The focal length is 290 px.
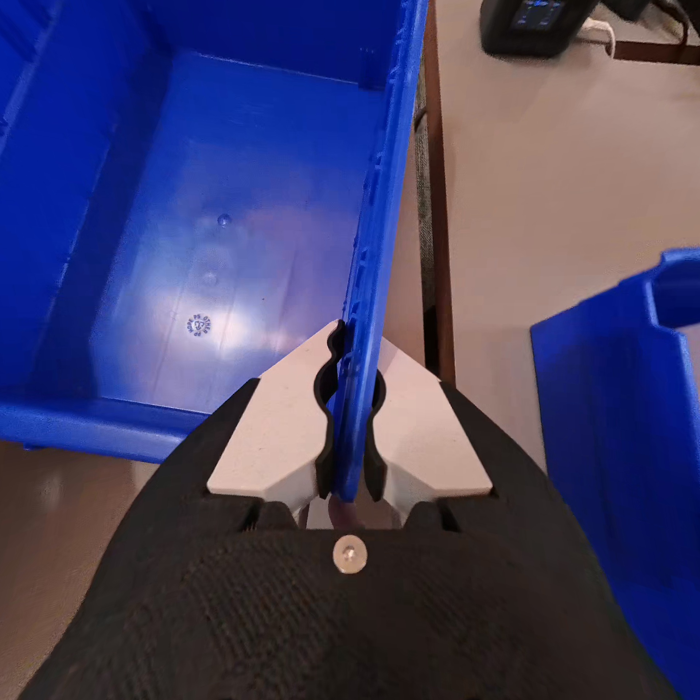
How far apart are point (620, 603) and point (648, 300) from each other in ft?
0.504

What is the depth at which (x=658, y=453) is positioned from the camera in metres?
0.128

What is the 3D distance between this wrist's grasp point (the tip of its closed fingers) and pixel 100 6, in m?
0.259

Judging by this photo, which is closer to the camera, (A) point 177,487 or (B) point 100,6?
(A) point 177,487

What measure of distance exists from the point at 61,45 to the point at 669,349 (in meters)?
0.349

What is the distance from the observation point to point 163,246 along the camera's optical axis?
0.201 meters

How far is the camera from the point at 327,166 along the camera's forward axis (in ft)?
0.702

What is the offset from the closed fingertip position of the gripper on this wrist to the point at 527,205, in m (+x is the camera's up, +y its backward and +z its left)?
(0.101, -0.082, -0.142)

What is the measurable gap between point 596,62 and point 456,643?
1.360 feet

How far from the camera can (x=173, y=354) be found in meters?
0.190

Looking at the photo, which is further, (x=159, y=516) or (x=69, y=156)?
(x=69, y=156)

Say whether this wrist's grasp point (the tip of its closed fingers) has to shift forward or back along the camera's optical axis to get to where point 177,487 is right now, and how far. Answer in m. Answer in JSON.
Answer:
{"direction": "back", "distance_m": 0.089}

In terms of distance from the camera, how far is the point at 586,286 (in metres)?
0.229

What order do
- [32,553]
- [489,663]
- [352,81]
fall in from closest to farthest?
[489,663] < [32,553] < [352,81]

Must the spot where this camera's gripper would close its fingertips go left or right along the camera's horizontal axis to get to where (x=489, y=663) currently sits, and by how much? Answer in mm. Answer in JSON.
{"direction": "right", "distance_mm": 19}

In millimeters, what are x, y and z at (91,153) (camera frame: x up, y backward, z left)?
(131, -196, 172)

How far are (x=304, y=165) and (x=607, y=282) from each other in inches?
9.81

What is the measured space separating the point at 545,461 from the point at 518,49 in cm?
33.3

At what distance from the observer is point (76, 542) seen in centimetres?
17.8

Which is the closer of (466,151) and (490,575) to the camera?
(490,575)

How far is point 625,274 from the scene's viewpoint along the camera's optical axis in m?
0.232

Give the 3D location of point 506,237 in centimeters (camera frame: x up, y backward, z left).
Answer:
(8.8, -23.0, -12.2)

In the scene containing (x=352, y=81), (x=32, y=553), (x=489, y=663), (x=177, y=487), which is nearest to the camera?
(x=489, y=663)

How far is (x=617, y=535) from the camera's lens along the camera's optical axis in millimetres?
151

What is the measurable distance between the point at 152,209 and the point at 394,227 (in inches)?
7.52

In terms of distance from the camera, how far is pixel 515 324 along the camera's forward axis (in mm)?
221

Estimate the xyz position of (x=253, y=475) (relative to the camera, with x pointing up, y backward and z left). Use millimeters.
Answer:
(-28, -66, 22)
